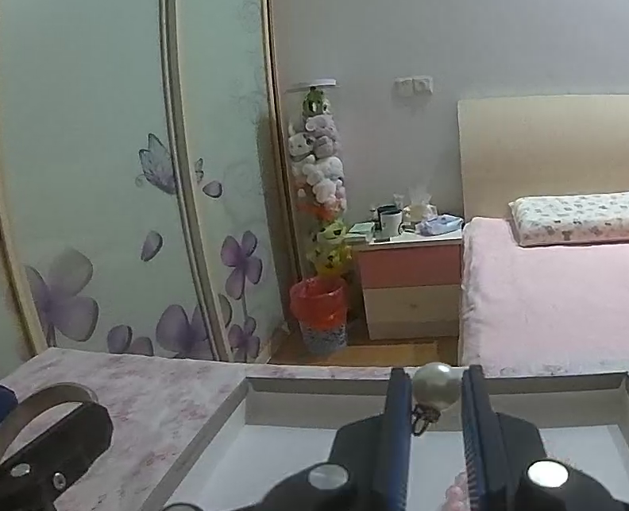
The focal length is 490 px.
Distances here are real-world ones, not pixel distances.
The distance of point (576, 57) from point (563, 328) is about 1.51 metres.
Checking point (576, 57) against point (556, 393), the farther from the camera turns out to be point (576, 57).
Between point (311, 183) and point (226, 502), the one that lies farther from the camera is point (311, 183).
